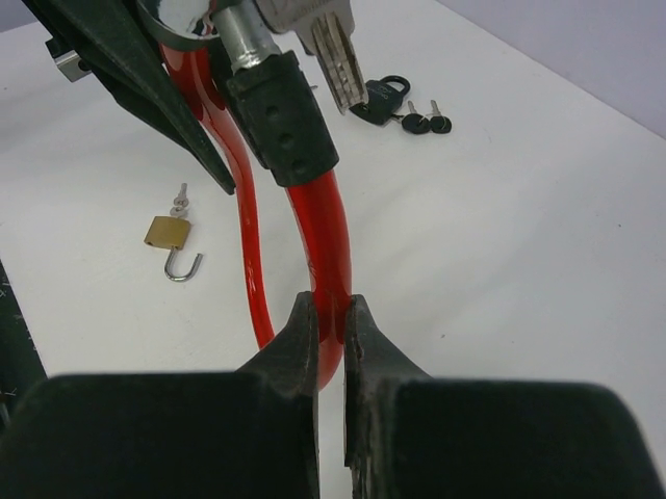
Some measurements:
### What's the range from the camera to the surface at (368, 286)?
Approximately 38.8 cm.

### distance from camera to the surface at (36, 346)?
Approximately 35.3 cm.

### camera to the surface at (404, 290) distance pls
Approximately 38.7 cm.

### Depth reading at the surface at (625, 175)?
Approximately 46.7 cm.

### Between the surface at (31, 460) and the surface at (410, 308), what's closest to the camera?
The surface at (31, 460).

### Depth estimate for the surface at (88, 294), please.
Approximately 38.0 cm.

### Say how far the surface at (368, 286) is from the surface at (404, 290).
Approximately 3.4 cm.

